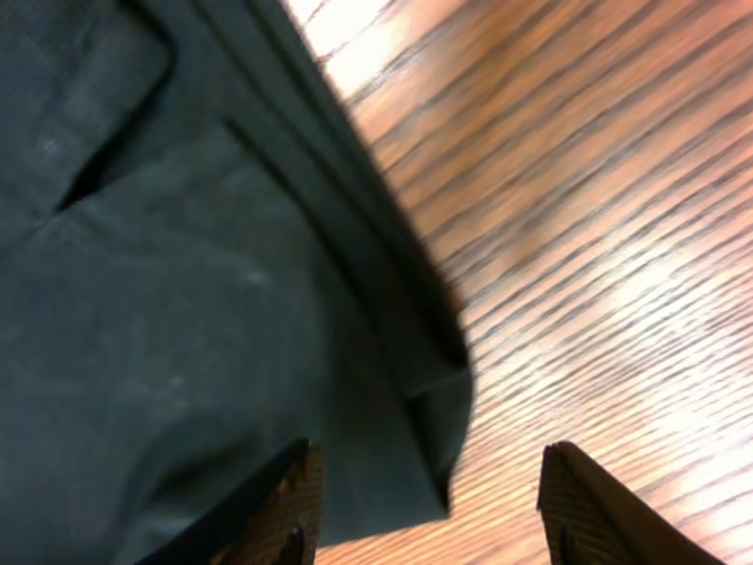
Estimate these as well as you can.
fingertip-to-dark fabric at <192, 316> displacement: Left 2.4 in, up 0.3 in, forward 1.7 in.
